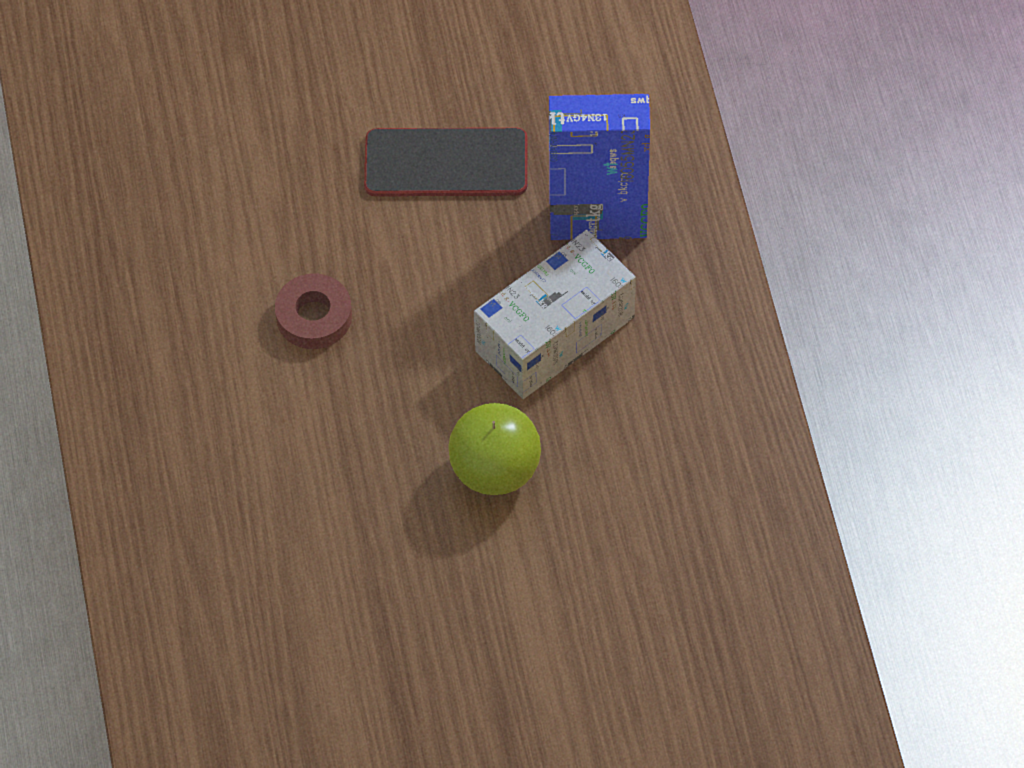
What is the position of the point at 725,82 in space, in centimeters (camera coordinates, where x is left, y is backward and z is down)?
(-25.5, -441.8, -36.0)

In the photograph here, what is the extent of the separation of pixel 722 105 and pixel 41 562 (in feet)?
3.23

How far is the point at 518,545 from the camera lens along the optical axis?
3.26m

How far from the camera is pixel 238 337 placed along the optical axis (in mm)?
3371

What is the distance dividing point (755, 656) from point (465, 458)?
1.003 ft

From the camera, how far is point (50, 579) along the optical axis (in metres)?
4.09

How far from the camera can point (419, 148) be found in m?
3.46

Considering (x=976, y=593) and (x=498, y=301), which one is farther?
(x=976, y=593)

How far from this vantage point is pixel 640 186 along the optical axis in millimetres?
3345

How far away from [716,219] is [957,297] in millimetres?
893

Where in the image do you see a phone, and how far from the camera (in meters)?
(445, 162), 3.456 meters

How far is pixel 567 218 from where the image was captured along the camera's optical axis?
11.117 ft

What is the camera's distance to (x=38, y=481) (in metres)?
4.15

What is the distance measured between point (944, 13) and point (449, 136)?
3.844ft

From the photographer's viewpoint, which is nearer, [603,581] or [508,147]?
[603,581]

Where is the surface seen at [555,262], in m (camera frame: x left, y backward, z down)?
(-0.039, -3.324, -0.109)

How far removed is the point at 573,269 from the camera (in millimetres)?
3320

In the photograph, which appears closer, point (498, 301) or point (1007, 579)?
point (498, 301)
